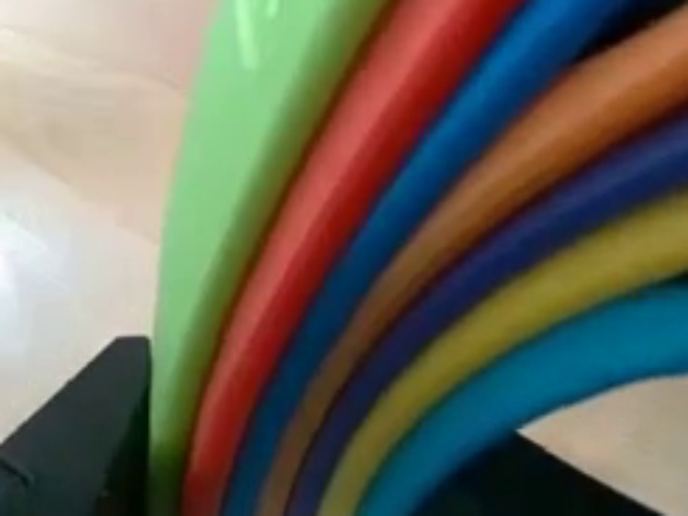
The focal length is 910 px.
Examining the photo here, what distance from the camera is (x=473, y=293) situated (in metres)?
0.067

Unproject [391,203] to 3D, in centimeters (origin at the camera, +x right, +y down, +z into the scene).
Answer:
(0.3, -0.4, 6.4)

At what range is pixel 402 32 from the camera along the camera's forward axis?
0.193 feet

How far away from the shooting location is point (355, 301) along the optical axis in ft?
0.227

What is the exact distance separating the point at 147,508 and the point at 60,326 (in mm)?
267

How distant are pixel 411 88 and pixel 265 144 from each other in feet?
0.041

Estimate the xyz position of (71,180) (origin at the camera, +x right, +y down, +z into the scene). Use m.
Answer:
(-0.098, -0.028, 0.317)

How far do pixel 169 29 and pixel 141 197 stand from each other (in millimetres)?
54

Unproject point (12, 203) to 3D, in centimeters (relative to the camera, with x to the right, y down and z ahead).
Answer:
(-13.7, -2.3, 36.0)

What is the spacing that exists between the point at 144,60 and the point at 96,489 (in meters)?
0.225

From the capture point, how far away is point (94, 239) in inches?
12.16

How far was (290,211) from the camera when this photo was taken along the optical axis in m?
0.067

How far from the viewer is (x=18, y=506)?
0.196 feet

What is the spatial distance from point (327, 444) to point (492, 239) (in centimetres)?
2.5

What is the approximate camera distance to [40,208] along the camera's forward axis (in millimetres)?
339

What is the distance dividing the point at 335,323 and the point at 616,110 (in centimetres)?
2.5

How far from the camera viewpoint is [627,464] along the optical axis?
6.55 inches

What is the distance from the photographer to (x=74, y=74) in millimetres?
307
